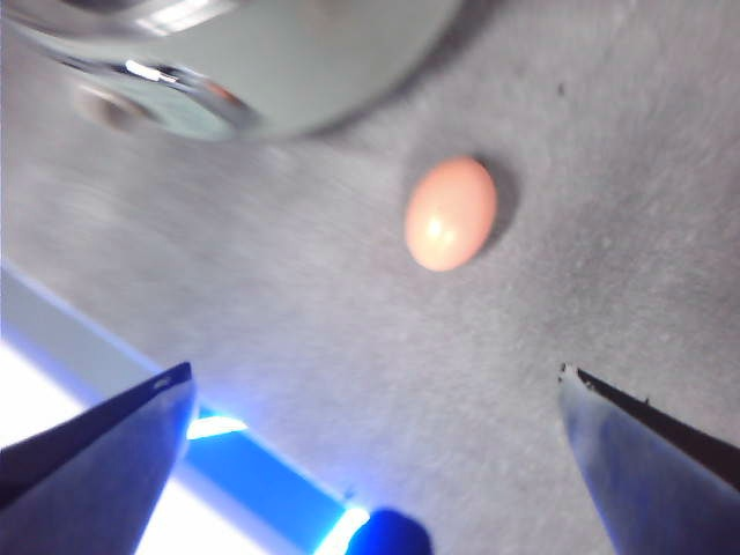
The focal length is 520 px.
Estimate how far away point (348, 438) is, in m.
0.300
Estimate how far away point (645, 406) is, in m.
0.089
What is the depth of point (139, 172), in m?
0.354
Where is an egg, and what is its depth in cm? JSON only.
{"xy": [451, 213], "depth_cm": 25.5}
